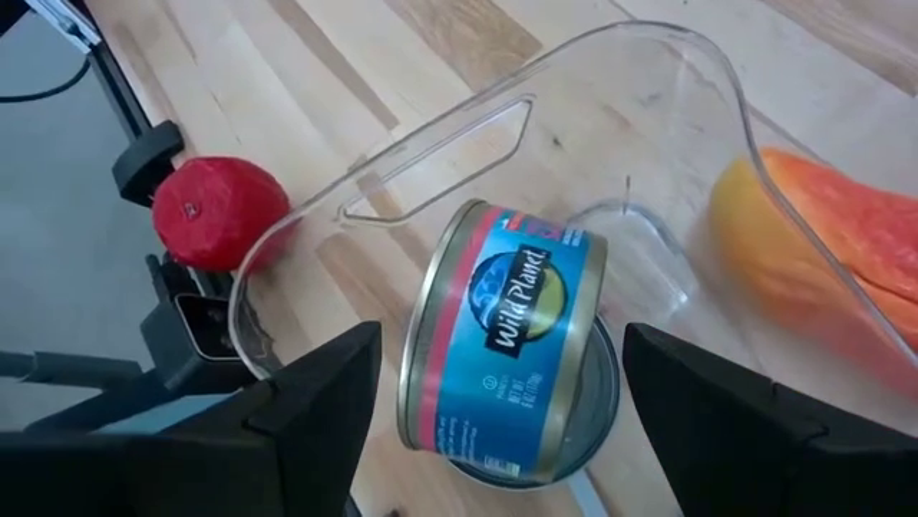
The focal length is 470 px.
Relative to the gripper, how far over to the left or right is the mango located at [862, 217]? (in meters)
Right: 0.126 meters.
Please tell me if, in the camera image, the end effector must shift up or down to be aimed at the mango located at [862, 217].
Up.
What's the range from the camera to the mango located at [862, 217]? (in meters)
About 0.157 meters.
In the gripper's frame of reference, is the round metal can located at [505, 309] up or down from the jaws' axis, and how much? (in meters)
Up: 0.006 meters.
